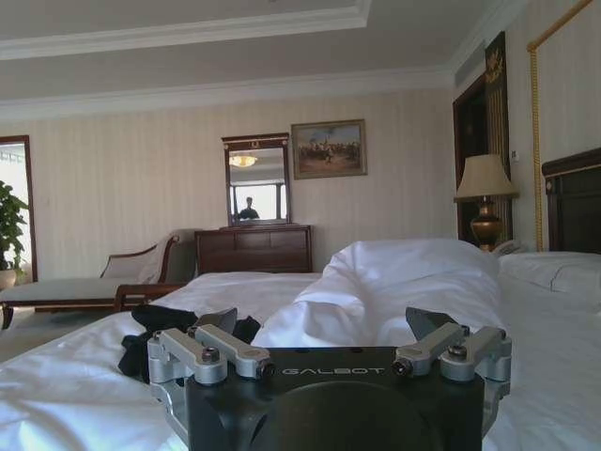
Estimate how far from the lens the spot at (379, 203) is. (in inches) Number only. 157.8
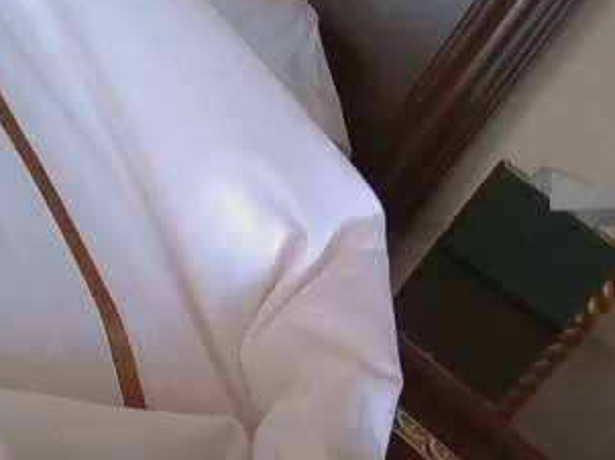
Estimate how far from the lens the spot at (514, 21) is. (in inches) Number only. 34.1
